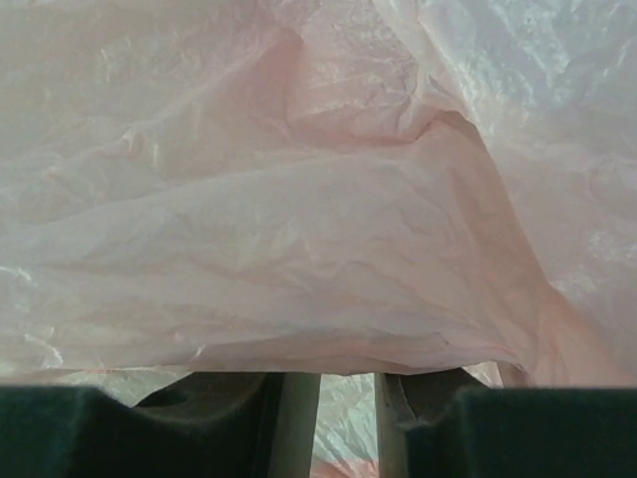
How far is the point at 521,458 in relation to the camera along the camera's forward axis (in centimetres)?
3.0

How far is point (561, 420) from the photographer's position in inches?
1.22

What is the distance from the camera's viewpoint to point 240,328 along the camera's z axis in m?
0.096

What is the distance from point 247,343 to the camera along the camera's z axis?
0.094 meters

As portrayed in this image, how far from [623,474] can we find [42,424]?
0.110 ft

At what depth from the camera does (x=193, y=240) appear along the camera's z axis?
103 millimetres

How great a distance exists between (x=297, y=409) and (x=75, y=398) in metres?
0.070

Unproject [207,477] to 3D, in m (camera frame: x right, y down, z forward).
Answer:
(-0.010, 0.022, 0.053)

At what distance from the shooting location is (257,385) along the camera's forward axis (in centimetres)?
8.1

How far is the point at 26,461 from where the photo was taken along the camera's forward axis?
0.032 metres

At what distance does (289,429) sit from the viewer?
89 mm

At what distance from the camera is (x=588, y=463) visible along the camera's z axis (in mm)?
29

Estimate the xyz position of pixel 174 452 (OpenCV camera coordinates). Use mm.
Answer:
(-12, 18, 46)

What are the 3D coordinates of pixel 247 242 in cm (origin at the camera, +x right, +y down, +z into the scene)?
(-1.3, 0.1, 10.2)

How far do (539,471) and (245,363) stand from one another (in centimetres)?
6.6
